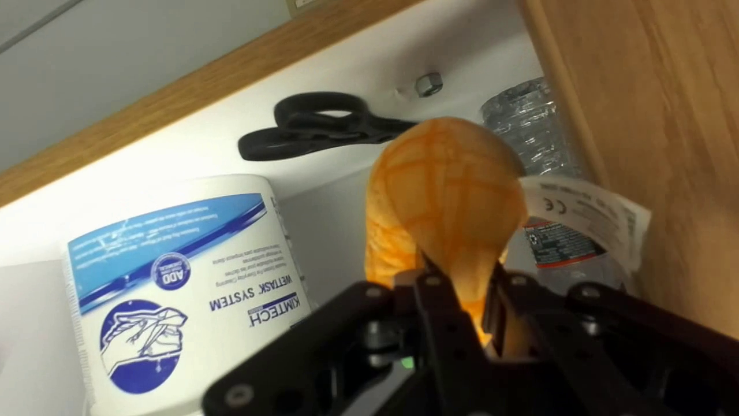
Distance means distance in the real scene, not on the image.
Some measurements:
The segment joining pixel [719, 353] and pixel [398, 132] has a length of 235 millimeters.
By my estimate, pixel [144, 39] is 626 millimeters from the camera.
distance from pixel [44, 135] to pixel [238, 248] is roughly 617 millimeters
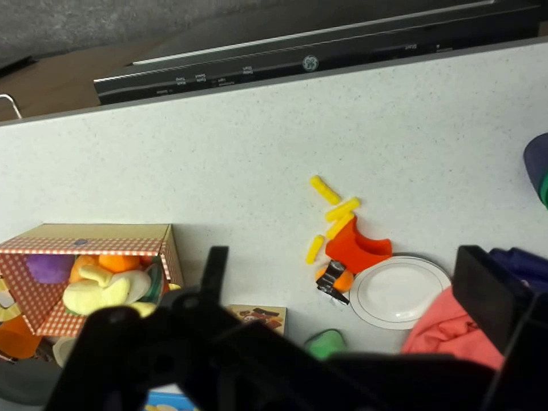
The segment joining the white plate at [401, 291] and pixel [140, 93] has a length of 513 millimeters.
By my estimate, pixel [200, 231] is 663 millimeters from the camera.
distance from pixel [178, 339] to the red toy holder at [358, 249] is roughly 537 millimeters
